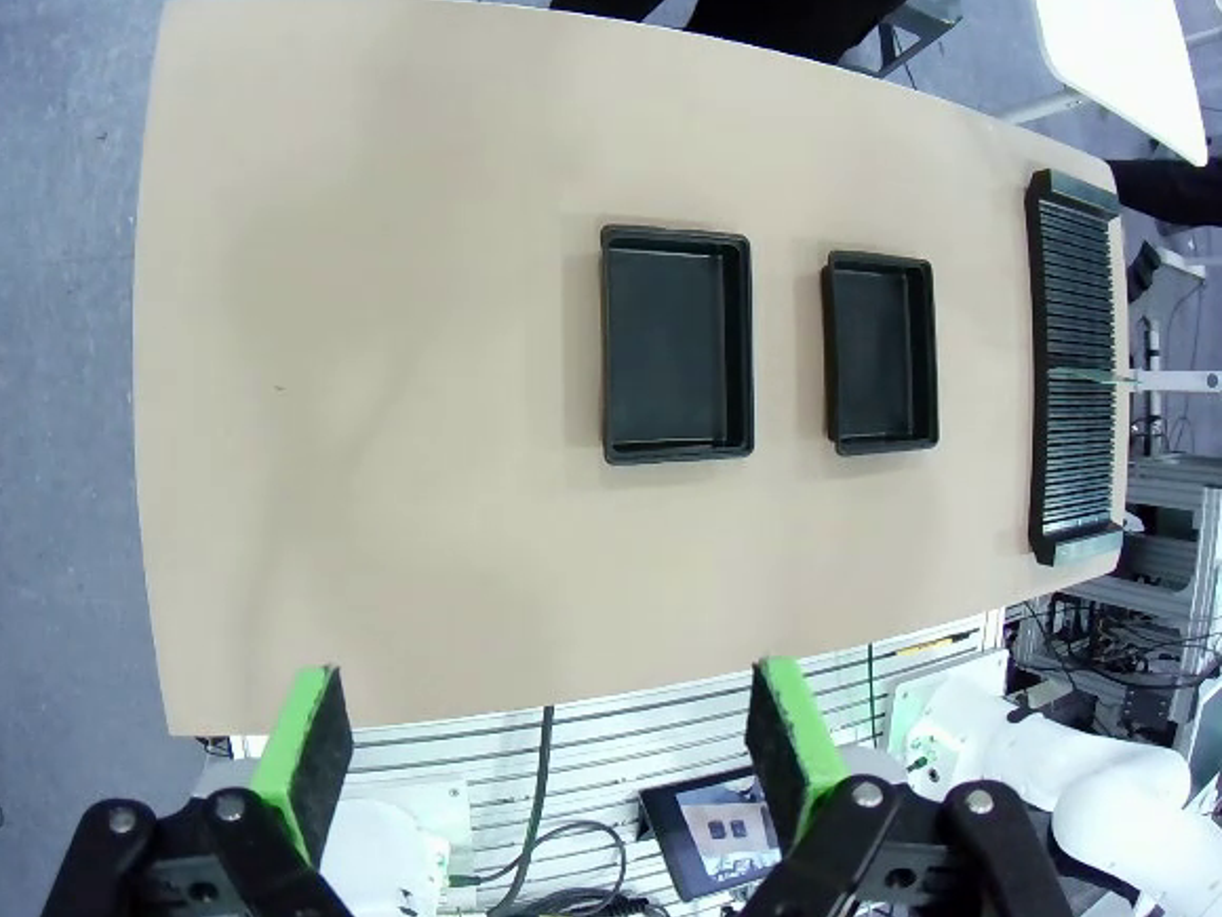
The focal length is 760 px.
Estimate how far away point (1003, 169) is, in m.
0.756
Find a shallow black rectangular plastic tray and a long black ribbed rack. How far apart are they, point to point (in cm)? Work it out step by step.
Shallow black rectangular plastic tray: at (677, 287), depth ≈ 63.3 cm
Long black ribbed rack: at (1069, 216), depth ≈ 77.0 cm
Gap in the image plane ≈ 57.0 cm
Depth gap = 77.0 - 63.3 = 13.7 cm
Total distance = √(gap in the image plane² + depth gap²) = √(57.0² + 13.7²) = 58.6 cm
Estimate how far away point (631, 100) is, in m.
0.607
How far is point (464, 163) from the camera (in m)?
0.569
